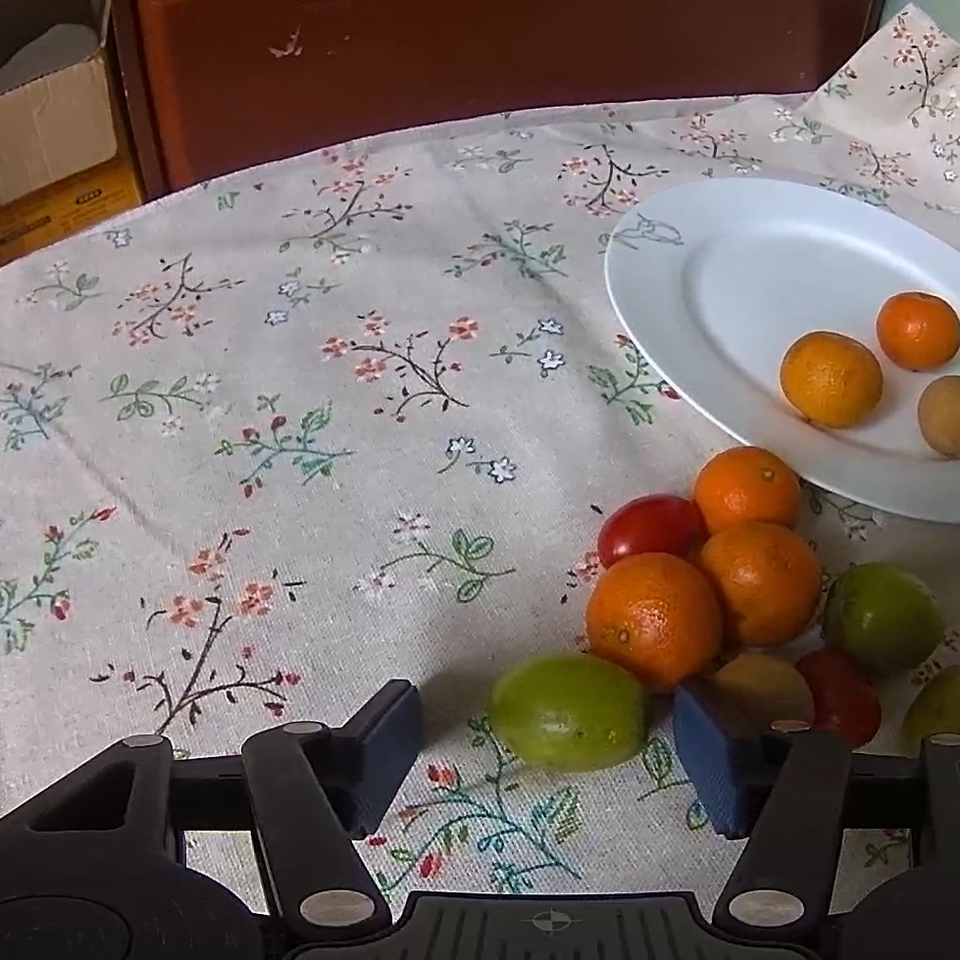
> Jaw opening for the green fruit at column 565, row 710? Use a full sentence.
The green fruit at column 565, row 710 is roughly 34 mm across.
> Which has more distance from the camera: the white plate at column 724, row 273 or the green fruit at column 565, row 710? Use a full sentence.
In terms of distance to the camera, between the green fruit at column 565, row 710 and the white plate at column 724, row 273 the larger belongs to the white plate.
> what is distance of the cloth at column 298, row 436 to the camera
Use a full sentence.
The picture puts the cloth at column 298, row 436 at a depth of 218 mm.
